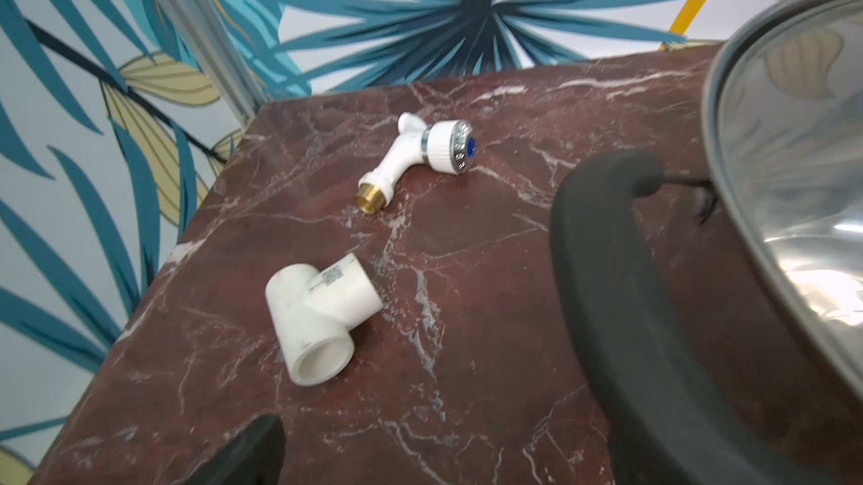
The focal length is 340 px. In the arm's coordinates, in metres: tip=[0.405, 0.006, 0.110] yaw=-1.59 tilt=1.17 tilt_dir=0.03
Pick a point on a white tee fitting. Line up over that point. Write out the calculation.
White tee fitting: pixel (316, 322)
Where the gripper would land: (466, 473)
Offset right in the image ≈ -0.076 m
Offset up in the image ≈ 0.062 m
Image right, in the arm's axes = (cos(yaw), sin(yaw)) = (cos(-1.59), sin(-1.59)) = (-0.019, -1.000)
Image up, in the arm's axes = (-sin(yaw), cos(yaw)) = (1.000, -0.019)
Move = offset right · image right + offset up · image up = -0.076 · (-0.019, -1.000) + 0.062 · (1.000, -0.019) = (0.063, 0.075) m
Goal = tip + move = (0.405, 0.006) + (0.063, 0.075) = (0.468, 0.081) m
Distance to move = √(0.063² + 0.075²) = 0.098 m
Lined up to begin with (within 0.02 m)? 0.098 ≥ 0.02, so no
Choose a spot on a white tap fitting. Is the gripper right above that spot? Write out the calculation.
White tap fitting: pixel (422, 153)
Where the gripper would land: (466, 473)
Offset right in the image ≈ -0.026 m
Offset up in the image ≈ 0.201 m
Image right, in the arm's axes = (cos(yaw), sin(yaw)) = (cos(-1.59), sin(-1.59)) = (-0.019, -1.000)
Image up, in the arm's axes = (-sin(yaw), cos(yaw)) = (1.000, -0.019)
Move = offset right · image right + offset up · image up = -0.026 · (-0.019, -1.000) + 0.201 · (1.000, -0.019) = (0.201, 0.022) m
Goal = tip + move = (0.405, 0.006) + (0.201, 0.022) = (0.606, 0.028) m
Distance to move = √(0.201² + 0.022²) = 0.202 m
Lined up (within 0.02 m)? 0.202 ≥ 0.02, so no
